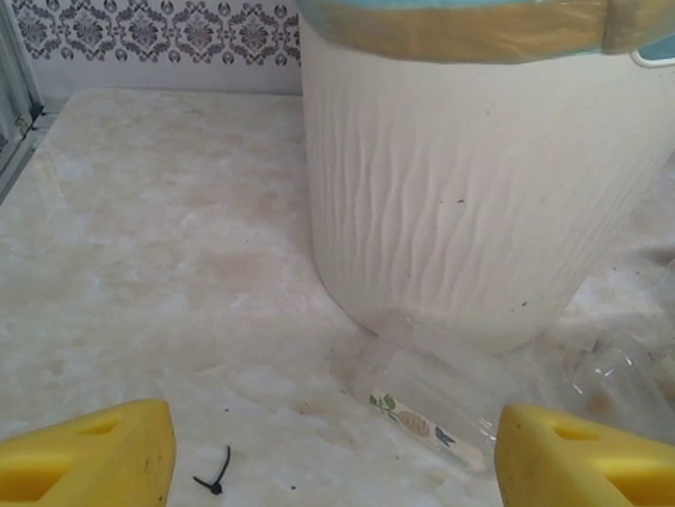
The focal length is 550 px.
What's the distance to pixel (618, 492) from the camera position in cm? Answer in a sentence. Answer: It's roughly 6.5 cm from the lens.
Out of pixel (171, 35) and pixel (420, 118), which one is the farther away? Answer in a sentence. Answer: Pixel (171, 35) is the more distant one.
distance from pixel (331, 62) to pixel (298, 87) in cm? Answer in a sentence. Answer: They're about 38.3 cm apart.
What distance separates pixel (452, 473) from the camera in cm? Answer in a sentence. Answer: The camera is 35.0 cm from pixel (452, 473).
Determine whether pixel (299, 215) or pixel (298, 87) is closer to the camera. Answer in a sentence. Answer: That's pixel (299, 215).
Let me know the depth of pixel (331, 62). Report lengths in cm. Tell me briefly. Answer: Estimated at 27.4 cm.
